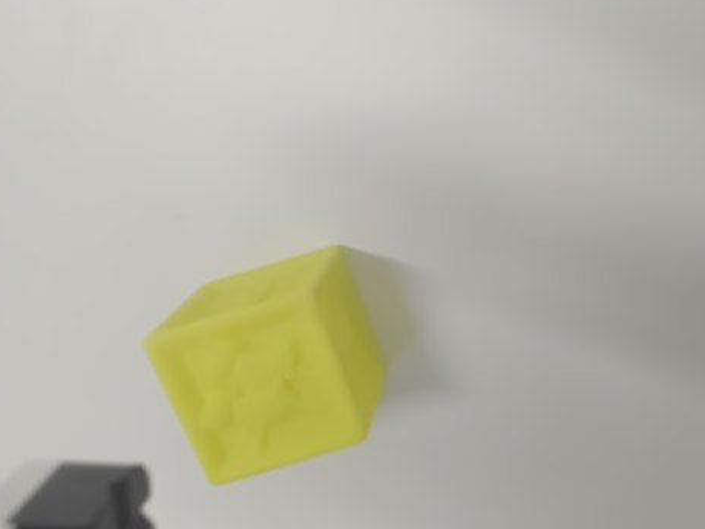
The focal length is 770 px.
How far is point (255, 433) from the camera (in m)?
0.248
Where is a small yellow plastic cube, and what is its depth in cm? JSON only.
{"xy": [268, 361], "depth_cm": 24.1}
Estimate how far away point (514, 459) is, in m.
0.310
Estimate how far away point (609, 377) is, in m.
0.298
